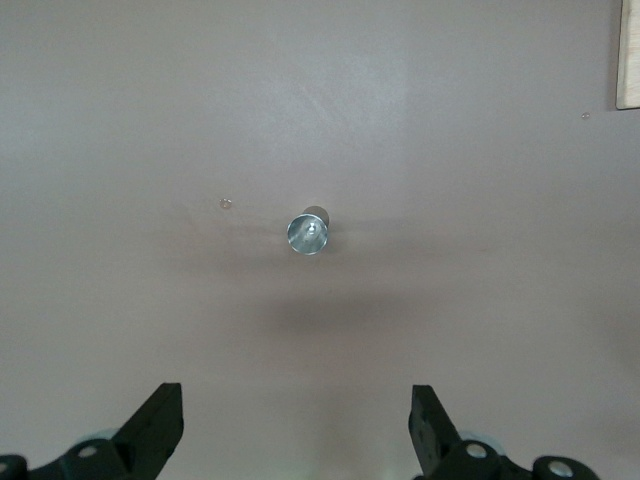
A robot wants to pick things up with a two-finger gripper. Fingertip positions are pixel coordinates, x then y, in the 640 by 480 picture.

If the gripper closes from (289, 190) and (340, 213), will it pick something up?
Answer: No

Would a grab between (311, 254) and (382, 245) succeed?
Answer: No

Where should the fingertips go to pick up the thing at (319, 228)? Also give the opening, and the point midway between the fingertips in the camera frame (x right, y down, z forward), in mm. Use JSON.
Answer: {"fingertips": [[284, 219], [334, 241]], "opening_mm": 68, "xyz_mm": [-17, -17, 478]}

